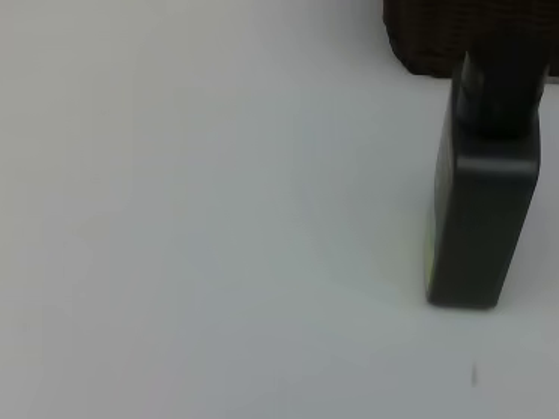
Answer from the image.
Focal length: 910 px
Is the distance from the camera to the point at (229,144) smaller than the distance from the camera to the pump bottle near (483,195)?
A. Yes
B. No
B
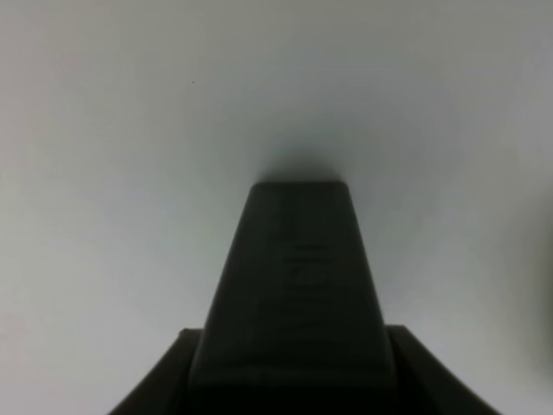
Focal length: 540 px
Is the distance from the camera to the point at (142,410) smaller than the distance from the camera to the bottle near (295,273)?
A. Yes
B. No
A
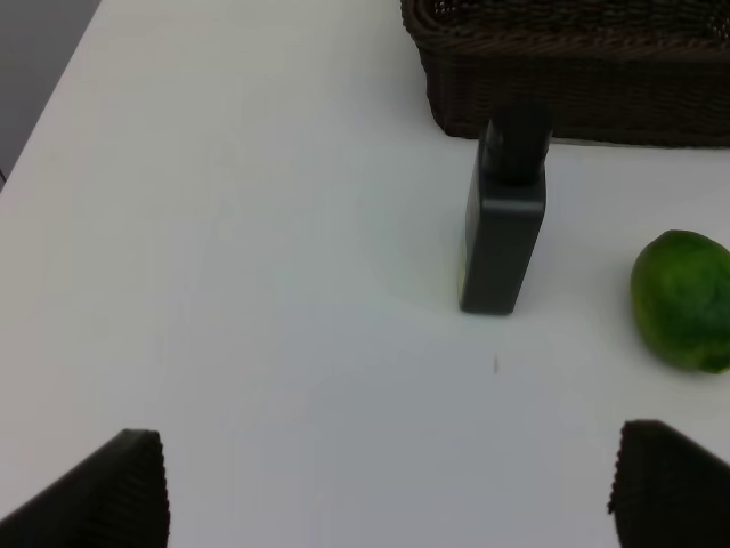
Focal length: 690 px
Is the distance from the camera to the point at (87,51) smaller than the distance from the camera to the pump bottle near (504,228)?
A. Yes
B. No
B
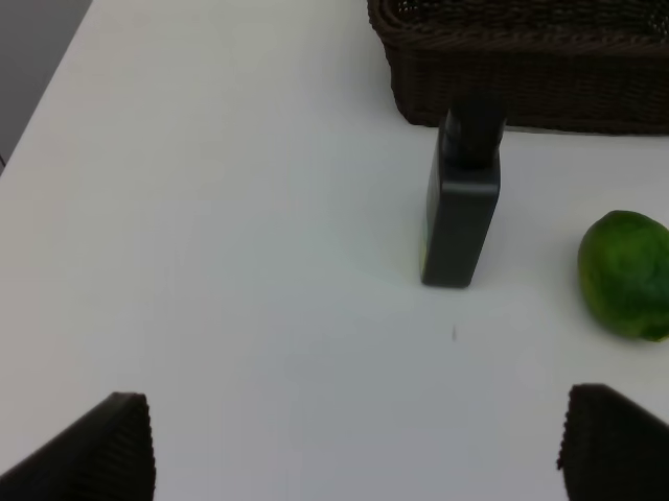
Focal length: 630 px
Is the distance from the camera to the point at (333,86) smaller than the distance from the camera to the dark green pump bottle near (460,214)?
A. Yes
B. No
B
